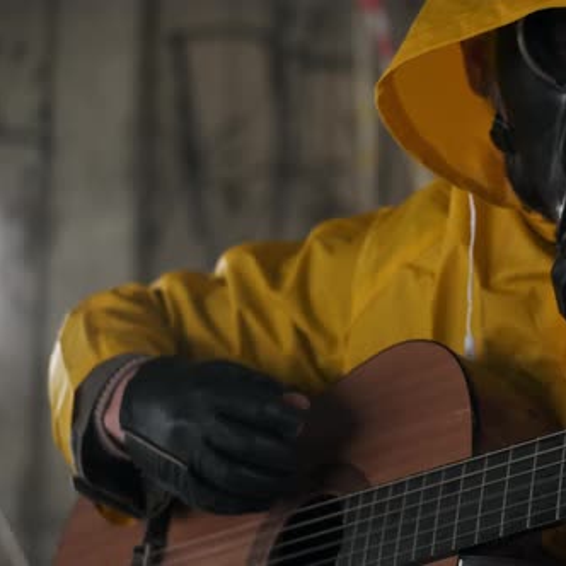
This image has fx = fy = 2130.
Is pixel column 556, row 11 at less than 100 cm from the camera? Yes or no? no
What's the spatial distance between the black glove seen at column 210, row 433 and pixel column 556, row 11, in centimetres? Looks like 43.2 cm.
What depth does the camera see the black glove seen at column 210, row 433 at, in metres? Somewhere near 1.690 m.
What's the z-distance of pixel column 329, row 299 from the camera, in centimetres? The camera is 187.7 cm from pixel column 329, row 299.
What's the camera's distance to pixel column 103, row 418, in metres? Around 1.794 m.
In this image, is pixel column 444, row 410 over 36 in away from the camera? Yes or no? yes
